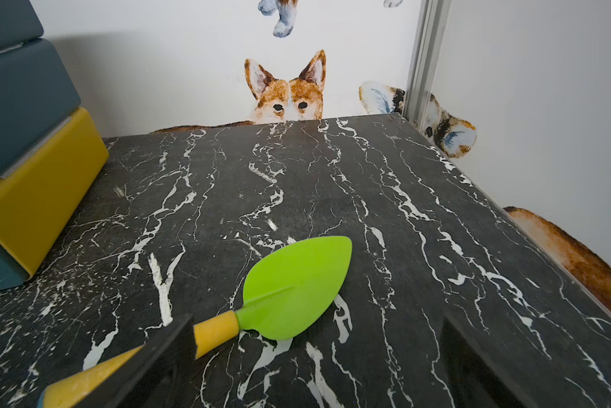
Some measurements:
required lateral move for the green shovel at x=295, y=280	left
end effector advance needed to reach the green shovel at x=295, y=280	9.6 cm
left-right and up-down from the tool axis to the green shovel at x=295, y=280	2.1 cm left, 7.8 cm down
